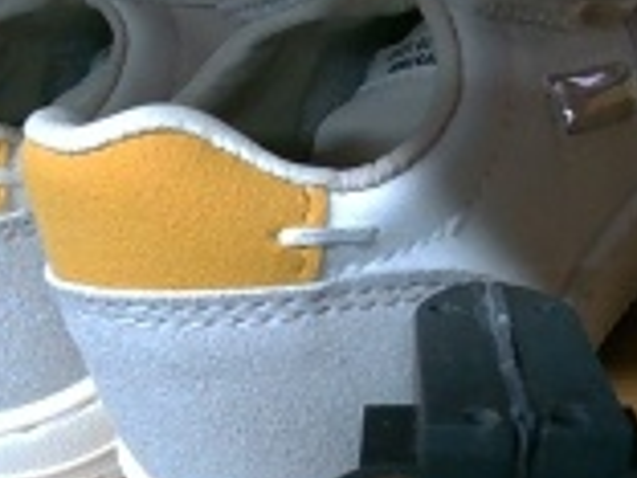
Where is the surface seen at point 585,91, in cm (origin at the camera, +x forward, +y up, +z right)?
(12.5, 2.1, 3.8)

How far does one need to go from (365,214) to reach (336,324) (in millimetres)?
15

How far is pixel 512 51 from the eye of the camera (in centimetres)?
11.4

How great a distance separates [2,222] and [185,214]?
3.8 cm

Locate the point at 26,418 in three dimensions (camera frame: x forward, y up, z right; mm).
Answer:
(142, -28, -45)

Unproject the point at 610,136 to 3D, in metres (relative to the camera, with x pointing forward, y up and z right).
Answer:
(0.128, 0.015, 0.043)

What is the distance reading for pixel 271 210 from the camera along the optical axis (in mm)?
103

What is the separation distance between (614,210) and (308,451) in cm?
6.1

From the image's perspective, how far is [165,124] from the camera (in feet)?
0.325

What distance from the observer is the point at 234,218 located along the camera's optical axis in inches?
4.07

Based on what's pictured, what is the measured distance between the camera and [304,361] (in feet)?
0.298

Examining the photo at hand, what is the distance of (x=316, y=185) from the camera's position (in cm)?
10.3

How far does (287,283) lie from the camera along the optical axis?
105mm

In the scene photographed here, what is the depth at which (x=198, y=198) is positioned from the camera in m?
0.102

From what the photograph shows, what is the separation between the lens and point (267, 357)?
96 mm

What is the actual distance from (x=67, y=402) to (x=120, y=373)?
0.097 feet
